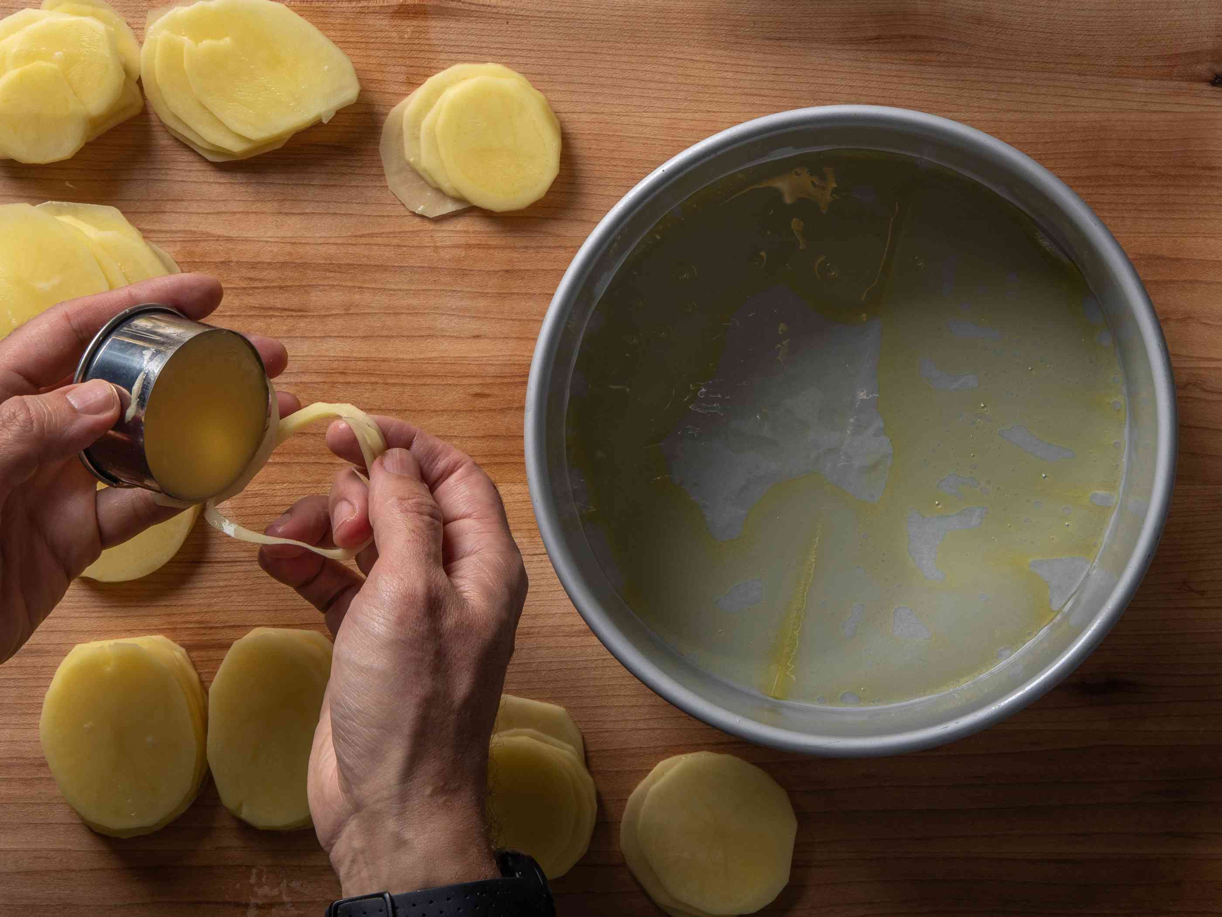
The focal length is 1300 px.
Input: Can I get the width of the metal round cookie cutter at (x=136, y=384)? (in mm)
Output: roughly 60 millimetres
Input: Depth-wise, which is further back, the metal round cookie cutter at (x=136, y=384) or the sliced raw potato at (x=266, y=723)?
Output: The sliced raw potato is more distant.
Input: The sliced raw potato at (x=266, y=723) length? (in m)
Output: Roughly 0.074 metres at its longest.
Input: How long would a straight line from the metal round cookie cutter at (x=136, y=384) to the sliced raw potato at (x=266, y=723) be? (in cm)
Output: Roughly 15.4 centimetres in a straight line.
